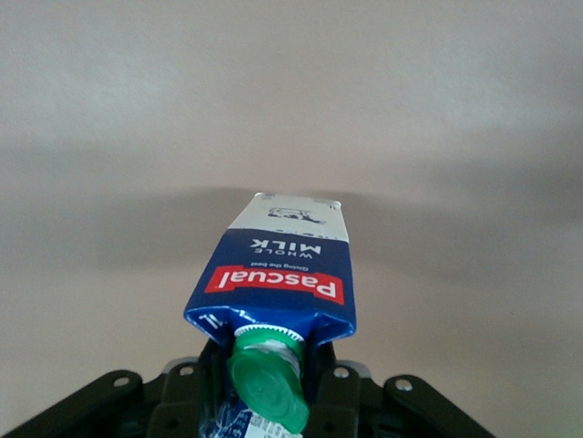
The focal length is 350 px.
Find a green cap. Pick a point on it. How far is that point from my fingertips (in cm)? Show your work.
Where the fingertips would meet: at (272, 356), depth ≈ 16.4 cm
Green cap: at (266, 382), depth ≈ 12.8 cm
Forward = object depth - fingertip depth = 12.8 - 16.4 = -3.6 cm
Right of the fingertips ≈ 0.0 cm
Down from the fingertips ≈ -0.4 cm
Total distance = sqrt(forward^2 + right^2 + down^2) = sqrt((-3.6)^2 + 0.0^2 + (-0.4)^2) = 3.6 cm
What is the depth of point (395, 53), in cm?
38.4
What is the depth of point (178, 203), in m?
0.427
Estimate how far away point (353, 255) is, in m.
0.448
